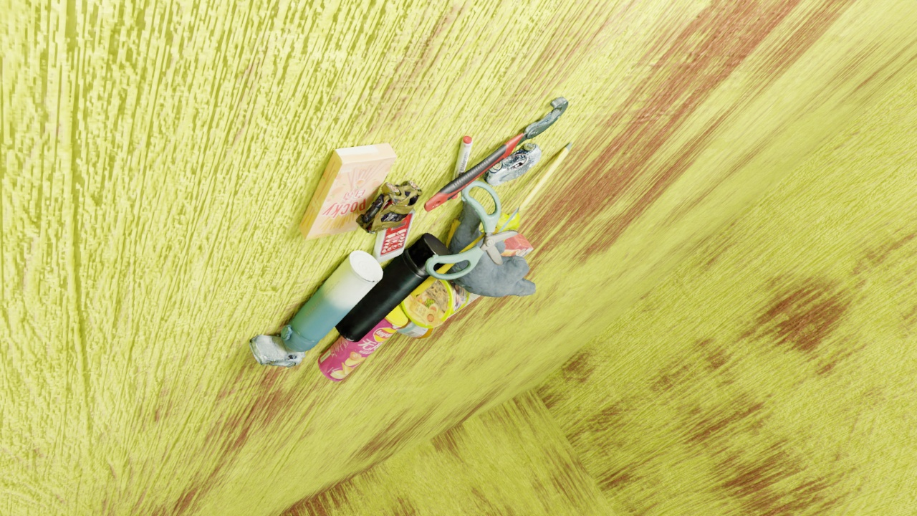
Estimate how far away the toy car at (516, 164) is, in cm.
107.0
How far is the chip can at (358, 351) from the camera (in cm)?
131.4
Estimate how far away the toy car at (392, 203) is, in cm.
91.8
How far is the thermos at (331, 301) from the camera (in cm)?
108.9
